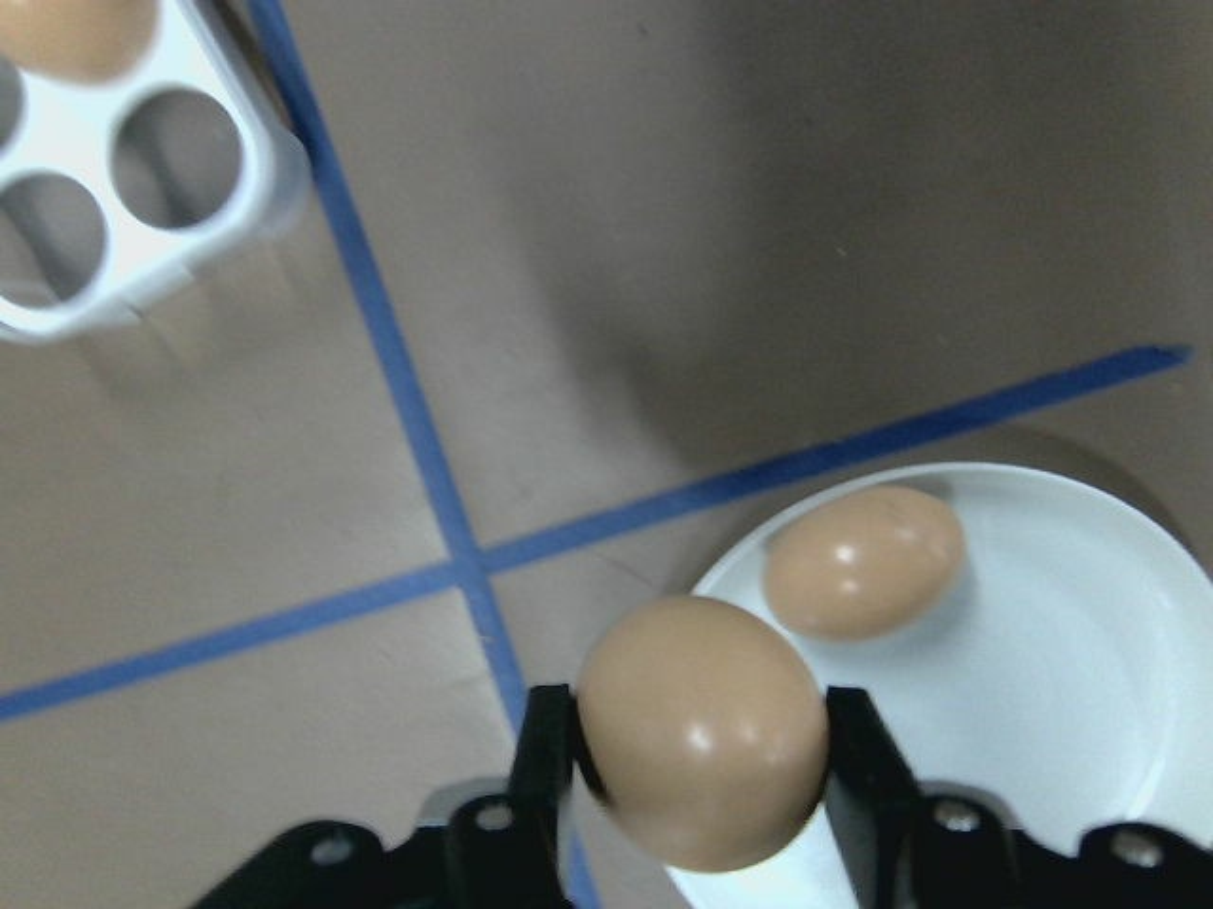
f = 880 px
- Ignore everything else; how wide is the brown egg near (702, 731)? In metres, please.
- 0.040 m.
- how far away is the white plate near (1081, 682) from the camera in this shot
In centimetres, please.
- 27.8 cm.
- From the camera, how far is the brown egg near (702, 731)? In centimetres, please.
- 13.2 cm.
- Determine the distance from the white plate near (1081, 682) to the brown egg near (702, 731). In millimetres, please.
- 200 mm.
